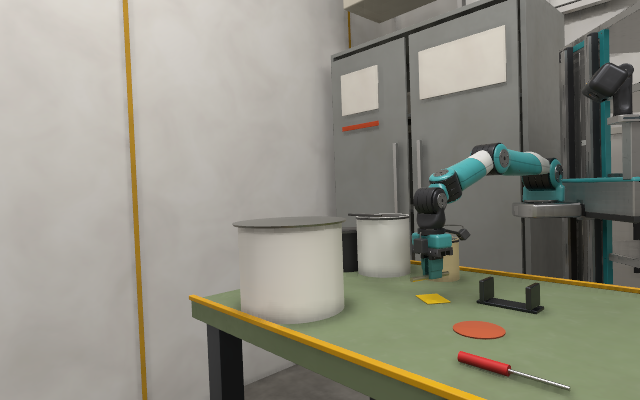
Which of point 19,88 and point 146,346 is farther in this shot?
point 146,346

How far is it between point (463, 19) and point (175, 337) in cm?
219.1

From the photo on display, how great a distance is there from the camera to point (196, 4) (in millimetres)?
2234

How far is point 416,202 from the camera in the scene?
104.7cm

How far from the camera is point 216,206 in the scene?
2312mm

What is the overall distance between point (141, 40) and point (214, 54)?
1.316 feet

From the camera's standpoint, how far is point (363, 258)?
1374mm

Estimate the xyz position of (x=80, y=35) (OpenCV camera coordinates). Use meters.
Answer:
(-1.082, -0.743, 1.849)

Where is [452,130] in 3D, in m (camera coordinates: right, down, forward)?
(0.683, -0.358, 2.110)

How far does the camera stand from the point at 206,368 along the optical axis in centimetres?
226.6

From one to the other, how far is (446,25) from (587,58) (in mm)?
894

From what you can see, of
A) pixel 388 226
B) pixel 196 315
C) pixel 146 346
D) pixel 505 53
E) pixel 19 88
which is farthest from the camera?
pixel 146 346

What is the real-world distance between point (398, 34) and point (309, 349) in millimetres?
2056

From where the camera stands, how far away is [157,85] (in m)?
2.09

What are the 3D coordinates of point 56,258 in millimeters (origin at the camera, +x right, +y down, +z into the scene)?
(-1147, 255, 1783)

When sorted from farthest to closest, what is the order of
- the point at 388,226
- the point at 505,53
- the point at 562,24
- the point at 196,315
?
1. the point at 562,24
2. the point at 505,53
3. the point at 388,226
4. the point at 196,315

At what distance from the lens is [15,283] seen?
5.525 ft

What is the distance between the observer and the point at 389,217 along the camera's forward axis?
52.36 inches

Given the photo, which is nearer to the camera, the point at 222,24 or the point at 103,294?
the point at 103,294

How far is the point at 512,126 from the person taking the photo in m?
1.89

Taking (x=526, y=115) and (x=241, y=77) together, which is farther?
(x=241, y=77)

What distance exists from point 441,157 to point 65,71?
1.83 m

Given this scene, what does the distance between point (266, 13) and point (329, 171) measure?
1.10 meters
